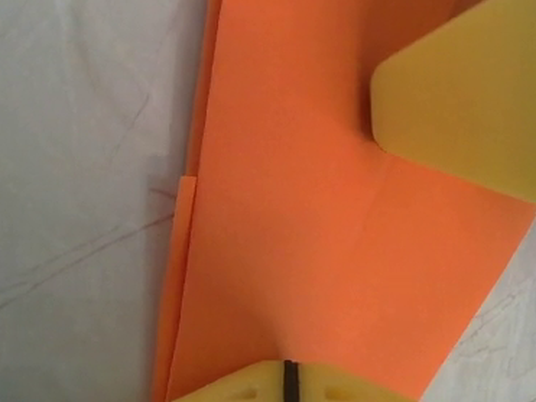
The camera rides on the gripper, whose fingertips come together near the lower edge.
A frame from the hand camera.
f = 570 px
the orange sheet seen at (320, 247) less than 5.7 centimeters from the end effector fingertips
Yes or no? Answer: Yes
